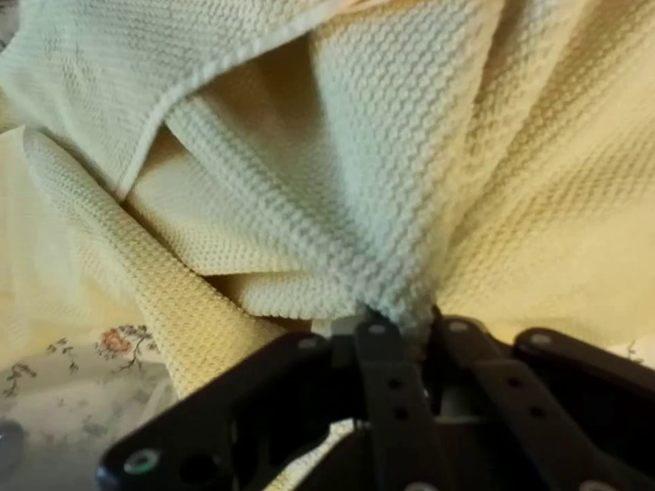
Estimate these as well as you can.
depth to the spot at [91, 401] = 59 centimeters
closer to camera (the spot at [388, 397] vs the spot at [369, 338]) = the spot at [388, 397]
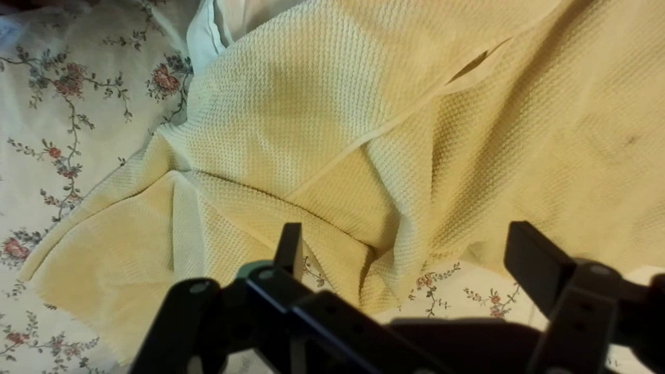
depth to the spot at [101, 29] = 48 centimeters
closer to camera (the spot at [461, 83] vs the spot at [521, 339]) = the spot at [521, 339]
